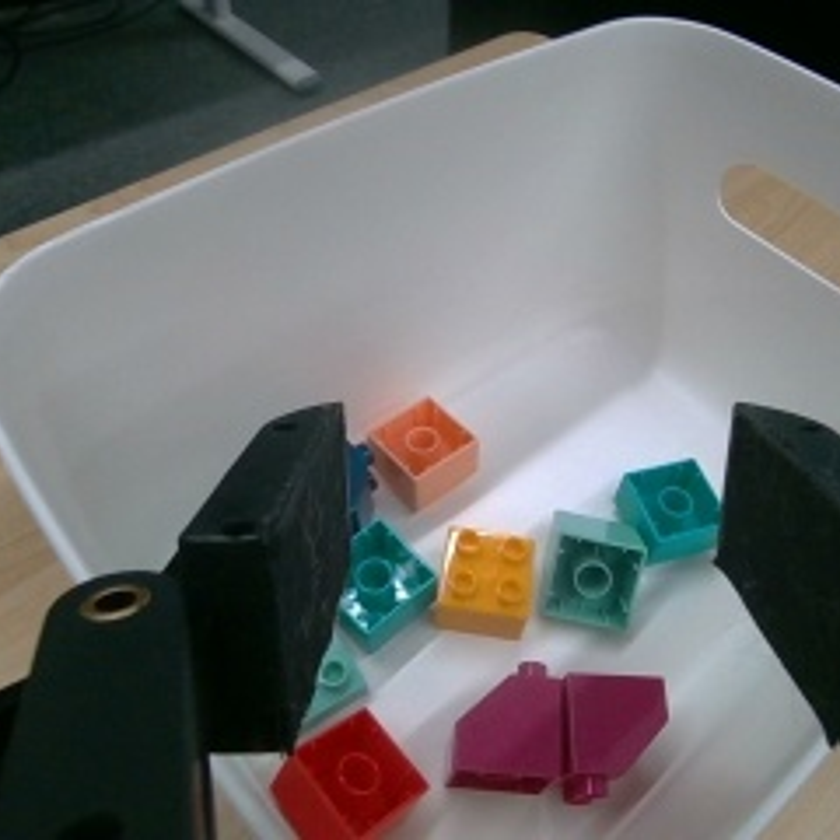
Can the hand, opened 7 cm, get around the yellow brick @ column 488, row 579? Answer: yes
So how far away from us is the orange brick @ column 425, row 449 in this picture? Answer: ~30.0 cm
Please tell me whether the red brick @ column 351, row 778 or the yellow brick @ column 488, row 579 is farther from the camera. Answer: the yellow brick
